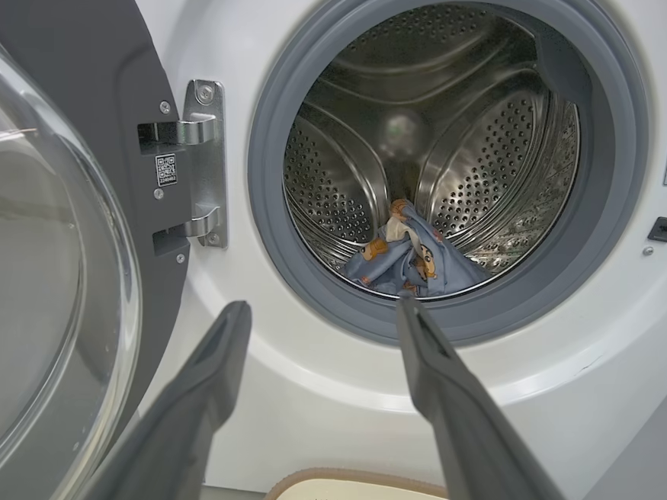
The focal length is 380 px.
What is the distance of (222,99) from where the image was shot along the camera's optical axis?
0.28 metres

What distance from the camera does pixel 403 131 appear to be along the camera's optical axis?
597 millimetres

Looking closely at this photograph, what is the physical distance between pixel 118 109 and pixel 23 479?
0.722ft

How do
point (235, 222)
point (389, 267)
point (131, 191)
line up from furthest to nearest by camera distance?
point (389, 267)
point (235, 222)
point (131, 191)

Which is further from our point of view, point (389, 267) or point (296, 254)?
point (389, 267)

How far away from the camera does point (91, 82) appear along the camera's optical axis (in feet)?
0.62

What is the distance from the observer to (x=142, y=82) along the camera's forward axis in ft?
0.71

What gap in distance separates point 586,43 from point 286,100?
0.707 feet

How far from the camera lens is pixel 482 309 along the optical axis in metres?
0.39

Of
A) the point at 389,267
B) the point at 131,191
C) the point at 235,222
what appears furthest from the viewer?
the point at 389,267

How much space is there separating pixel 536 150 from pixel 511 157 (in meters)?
0.04

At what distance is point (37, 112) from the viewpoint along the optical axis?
122 mm

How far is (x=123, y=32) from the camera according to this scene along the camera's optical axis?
19.6cm

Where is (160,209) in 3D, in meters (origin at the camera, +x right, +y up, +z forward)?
(-0.121, 0.028, 0.261)

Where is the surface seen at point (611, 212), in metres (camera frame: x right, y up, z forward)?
(0.234, 0.032, 0.309)

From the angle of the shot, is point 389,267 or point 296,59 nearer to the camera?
point 296,59

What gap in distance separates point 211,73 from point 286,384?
310 mm

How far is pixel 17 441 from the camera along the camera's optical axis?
22.0cm

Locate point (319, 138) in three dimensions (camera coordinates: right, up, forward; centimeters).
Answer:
(-2.2, 18.3, 61.4)

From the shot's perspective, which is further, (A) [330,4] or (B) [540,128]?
(B) [540,128]

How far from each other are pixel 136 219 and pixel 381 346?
0.27 m

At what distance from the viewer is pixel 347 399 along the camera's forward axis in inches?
16.23

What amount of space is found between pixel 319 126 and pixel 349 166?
82 millimetres
